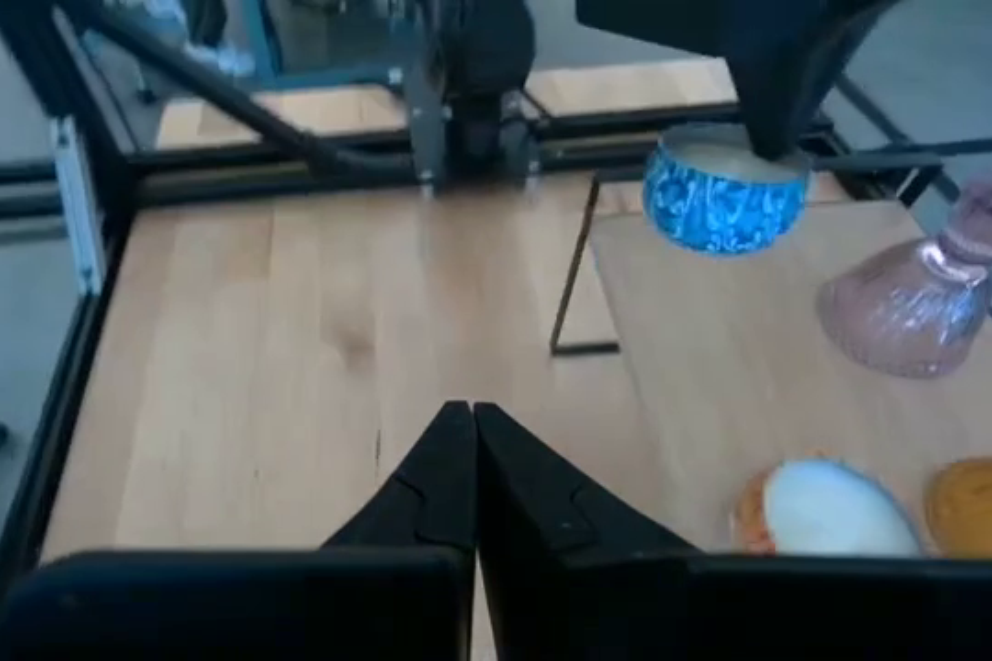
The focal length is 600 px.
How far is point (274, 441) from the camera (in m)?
0.444
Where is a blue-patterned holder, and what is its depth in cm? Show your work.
Location: (722, 212)
Edge pixels: (649, 165), (797, 214)
Size in pixels = √((797 − 649)² + (214 − 165)²) = 156 px
Physical size ≈ 5.8 cm
Depth = focal length × physical size ÷ size in pixels = 600 × 5.8 ÷ 156 = 22.3 cm
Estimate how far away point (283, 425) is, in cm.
45.2
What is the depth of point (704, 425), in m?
0.283
